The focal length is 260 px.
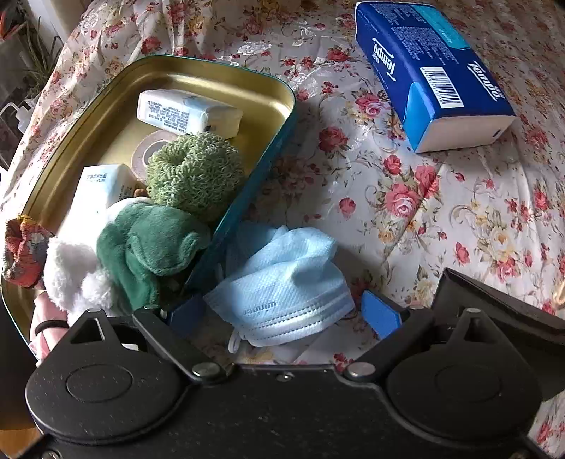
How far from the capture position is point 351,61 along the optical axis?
217mm

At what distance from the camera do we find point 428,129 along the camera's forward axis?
15.4cm

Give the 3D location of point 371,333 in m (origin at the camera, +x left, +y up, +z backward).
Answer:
(-0.058, -0.070, -0.164)

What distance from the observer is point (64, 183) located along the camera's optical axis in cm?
19.0

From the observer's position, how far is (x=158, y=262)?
0.382 feet

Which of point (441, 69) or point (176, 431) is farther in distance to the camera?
point (441, 69)

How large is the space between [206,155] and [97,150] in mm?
161

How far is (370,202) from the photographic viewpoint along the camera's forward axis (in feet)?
0.620

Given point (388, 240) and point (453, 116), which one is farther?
point (388, 240)

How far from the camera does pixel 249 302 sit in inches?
5.32

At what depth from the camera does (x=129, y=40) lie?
211 millimetres

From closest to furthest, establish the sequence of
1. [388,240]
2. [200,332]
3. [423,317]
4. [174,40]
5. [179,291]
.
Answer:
[423,317], [179,291], [200,332], [388,240], [174,40]

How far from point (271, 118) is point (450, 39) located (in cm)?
18.1

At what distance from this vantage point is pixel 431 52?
0.147 meters

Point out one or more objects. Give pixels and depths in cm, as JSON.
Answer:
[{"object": "blue Tempo tissue pack", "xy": [430, 71], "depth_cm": 14.4}, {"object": "green plush toy", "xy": [152, 240], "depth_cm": 12.0}, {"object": "gold-lined teal tin", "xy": [282, 92], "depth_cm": 19.4}, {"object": "green knitted ball", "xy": [194, 173], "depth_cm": 13.4}, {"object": "light blue face mask", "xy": [286, 279], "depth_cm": 13.1}]

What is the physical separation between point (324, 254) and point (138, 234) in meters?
0.098

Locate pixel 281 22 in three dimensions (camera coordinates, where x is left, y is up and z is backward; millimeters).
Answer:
(5, 246, -240)

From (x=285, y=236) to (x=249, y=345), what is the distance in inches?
3.02
